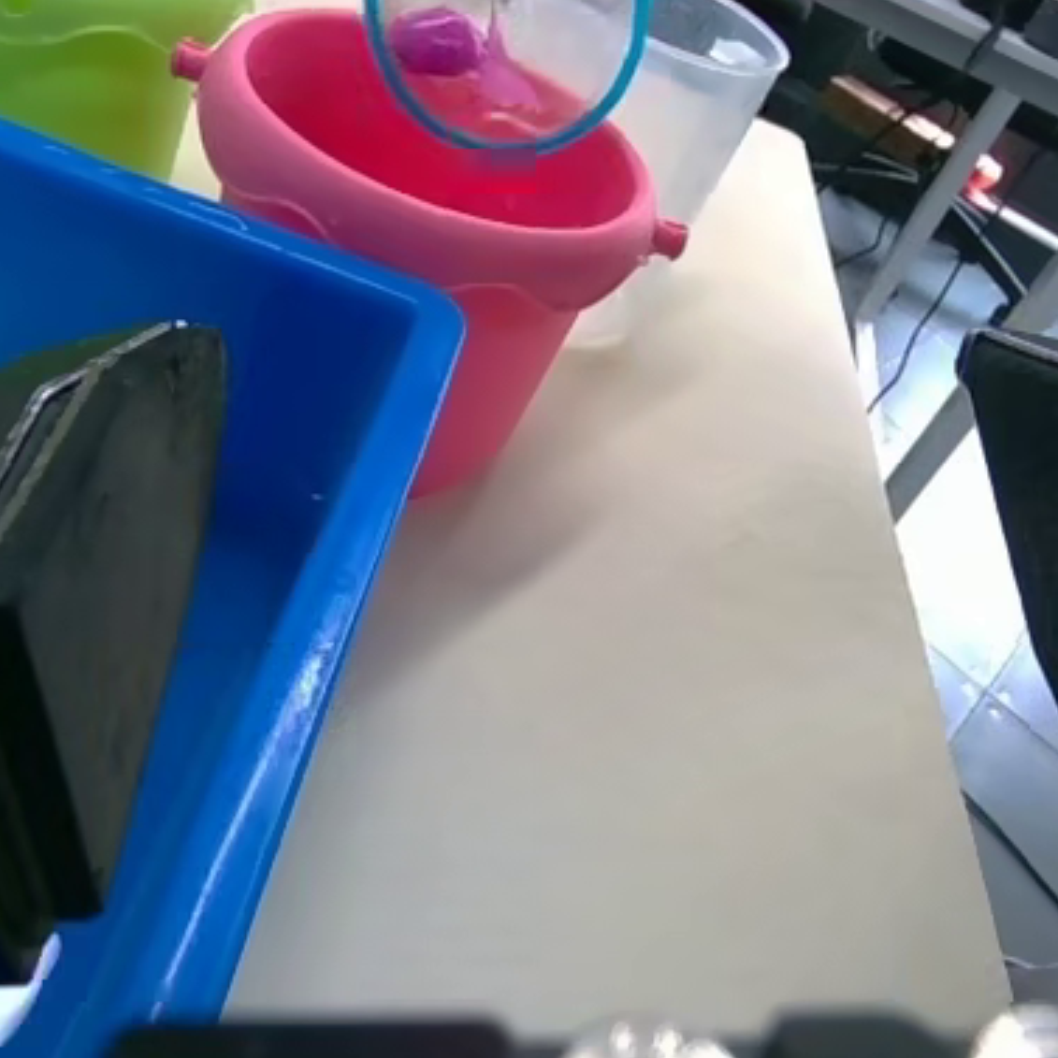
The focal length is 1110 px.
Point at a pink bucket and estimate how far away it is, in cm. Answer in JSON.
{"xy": [531, 237], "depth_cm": 22.9}
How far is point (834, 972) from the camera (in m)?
0.222
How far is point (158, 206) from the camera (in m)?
0.209
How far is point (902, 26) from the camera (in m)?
1.016
